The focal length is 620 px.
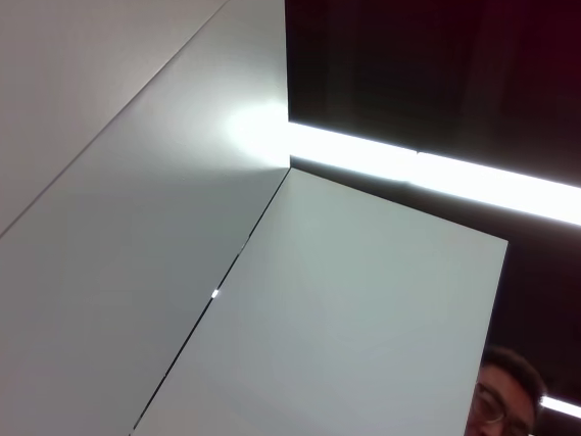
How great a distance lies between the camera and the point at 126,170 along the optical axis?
61.0 centimetres

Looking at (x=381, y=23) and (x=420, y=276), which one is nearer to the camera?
(x=420, y=276)

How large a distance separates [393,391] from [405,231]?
271 mm

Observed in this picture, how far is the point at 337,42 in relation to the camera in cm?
217.4

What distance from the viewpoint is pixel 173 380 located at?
84.0 cm

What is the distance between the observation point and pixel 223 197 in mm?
842

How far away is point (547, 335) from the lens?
270.9 cm

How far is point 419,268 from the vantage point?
0.96 meters

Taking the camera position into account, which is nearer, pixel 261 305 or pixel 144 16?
pixel 144 16

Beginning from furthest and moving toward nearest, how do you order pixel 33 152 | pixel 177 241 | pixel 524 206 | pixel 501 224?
1. pixel 501 224
2. pixel 524 206
3. pixel 177 241
4. pixel 33 152

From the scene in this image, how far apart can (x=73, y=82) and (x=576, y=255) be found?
2.20 meters

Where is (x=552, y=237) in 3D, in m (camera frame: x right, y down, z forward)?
(0.961, 0.072, 2.299)

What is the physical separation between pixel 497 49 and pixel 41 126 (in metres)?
1.73

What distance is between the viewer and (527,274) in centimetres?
249.3

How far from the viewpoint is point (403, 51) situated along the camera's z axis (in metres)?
2.09

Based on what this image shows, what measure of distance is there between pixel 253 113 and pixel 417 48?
1.36 m

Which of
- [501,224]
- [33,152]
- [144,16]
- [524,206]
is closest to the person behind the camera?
[33,152]

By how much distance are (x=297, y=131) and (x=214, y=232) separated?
114.8 centimetres

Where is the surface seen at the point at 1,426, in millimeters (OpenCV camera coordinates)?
(-254, 183, 547)

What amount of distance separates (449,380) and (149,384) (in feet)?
1.32

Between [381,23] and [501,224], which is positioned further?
[501,224]

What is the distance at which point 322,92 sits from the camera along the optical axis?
92.79 inches

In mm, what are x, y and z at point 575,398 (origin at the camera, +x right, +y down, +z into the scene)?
(1343, 855, 2950)
